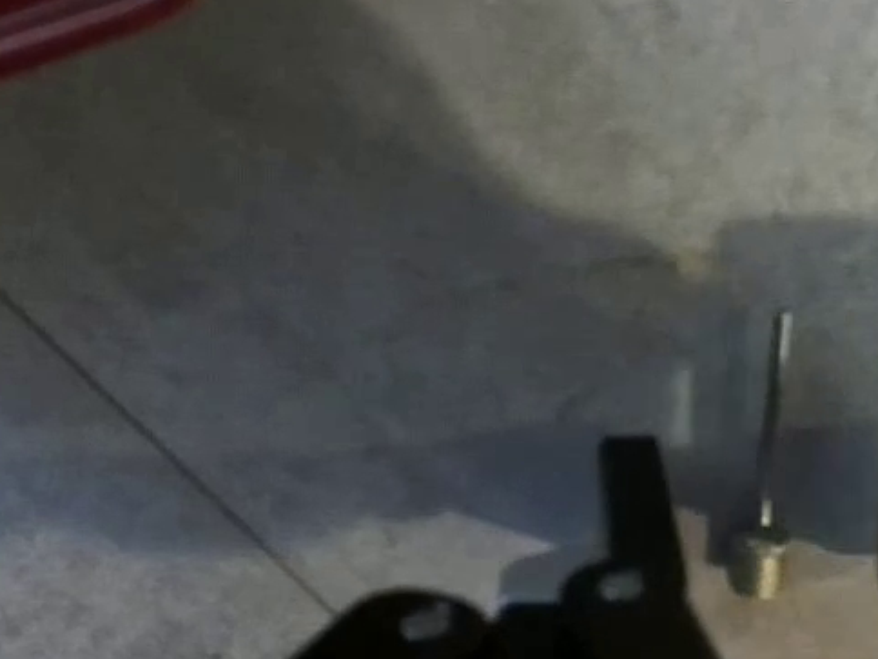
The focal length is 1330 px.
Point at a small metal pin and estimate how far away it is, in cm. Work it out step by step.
Pixel: (762, 545)
Opposite edges: (754, 597), (784, 308)
Apparent size = √((784 − 754)² + (597 − 308)²) = 291 px
Actual size ≈ 4.0 cm
Distance = focal length × actual size / apparent size = 1330 × 4.0 / 291 = 18.3 cm
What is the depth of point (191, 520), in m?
0.18
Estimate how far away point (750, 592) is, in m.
0.18
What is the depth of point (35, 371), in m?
0.17
